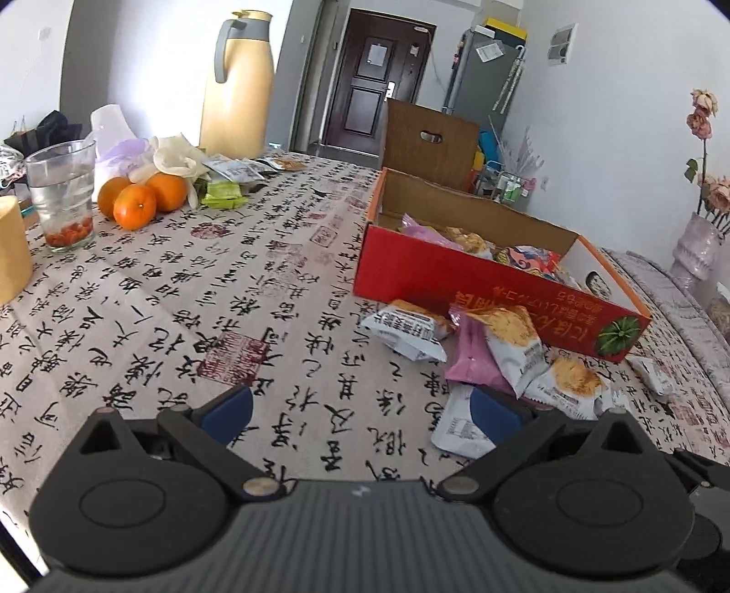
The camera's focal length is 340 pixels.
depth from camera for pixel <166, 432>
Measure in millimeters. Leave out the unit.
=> 74
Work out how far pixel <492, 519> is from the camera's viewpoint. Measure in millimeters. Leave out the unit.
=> 49
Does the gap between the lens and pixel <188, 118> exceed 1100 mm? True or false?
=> True
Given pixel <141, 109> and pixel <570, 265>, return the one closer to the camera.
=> pixel <570, 265>
